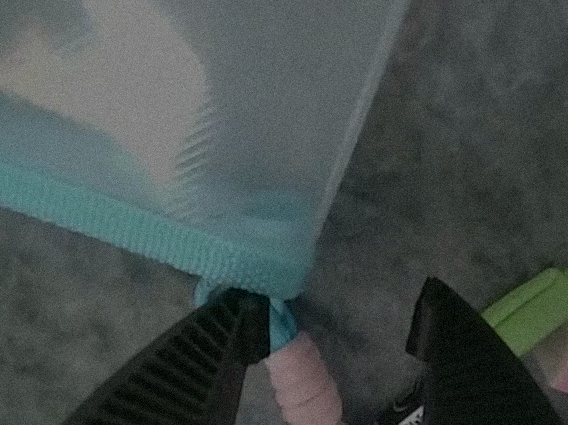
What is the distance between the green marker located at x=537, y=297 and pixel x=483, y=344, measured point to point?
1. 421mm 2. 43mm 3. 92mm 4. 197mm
2.
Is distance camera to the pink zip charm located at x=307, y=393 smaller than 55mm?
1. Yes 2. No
2.
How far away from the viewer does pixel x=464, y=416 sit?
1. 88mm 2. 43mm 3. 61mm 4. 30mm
1.
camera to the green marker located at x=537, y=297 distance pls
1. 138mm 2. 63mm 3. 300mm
1.
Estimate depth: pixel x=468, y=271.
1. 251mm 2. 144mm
2.
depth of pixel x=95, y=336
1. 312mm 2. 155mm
2.
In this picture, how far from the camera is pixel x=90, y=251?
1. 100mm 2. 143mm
2.
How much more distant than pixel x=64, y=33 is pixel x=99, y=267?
23mm
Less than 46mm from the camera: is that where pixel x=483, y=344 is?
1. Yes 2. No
2.
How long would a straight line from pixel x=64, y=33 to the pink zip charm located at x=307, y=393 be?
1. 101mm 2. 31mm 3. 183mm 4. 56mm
1.
